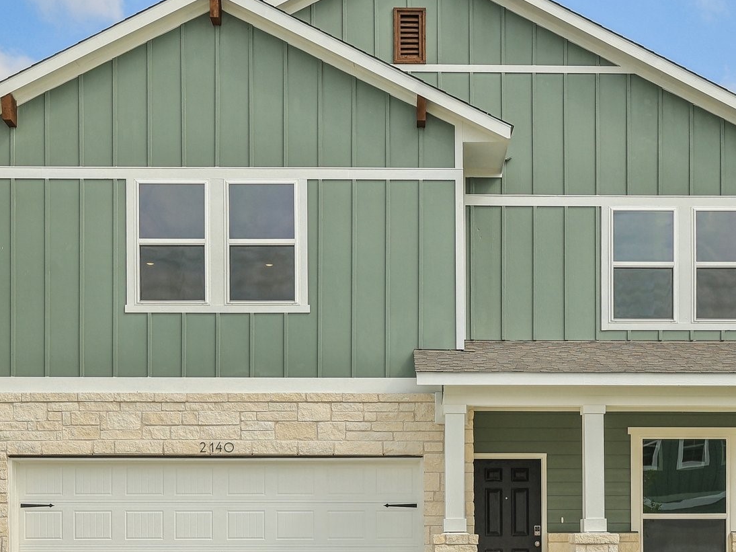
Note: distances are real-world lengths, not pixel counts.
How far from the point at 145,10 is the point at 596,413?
272 inches

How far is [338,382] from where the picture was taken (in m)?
14.7

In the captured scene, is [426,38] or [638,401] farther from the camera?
[426,38]

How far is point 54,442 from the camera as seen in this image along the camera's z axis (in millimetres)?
14766

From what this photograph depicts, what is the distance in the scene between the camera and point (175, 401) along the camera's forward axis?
579 inches

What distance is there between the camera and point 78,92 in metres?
15.1

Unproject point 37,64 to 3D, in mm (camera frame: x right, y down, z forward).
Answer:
(-3770, -2426, 14721)

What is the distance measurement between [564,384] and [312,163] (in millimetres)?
3936

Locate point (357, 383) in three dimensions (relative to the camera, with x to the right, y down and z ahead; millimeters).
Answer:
(-121, 1246, 14707)

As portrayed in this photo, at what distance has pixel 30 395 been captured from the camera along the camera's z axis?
48.6 feet

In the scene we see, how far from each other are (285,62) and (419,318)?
3410mm

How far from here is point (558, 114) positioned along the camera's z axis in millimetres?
16331

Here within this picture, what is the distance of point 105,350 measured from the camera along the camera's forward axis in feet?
48.6

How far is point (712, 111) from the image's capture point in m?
16.0

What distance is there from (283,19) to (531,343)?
492cm

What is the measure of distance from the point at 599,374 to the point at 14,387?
22.0 ft

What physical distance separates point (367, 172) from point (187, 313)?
265 centimetres

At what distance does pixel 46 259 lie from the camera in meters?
14.9

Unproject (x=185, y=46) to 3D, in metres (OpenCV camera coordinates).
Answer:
(-2.14, -2.71, 15.07)
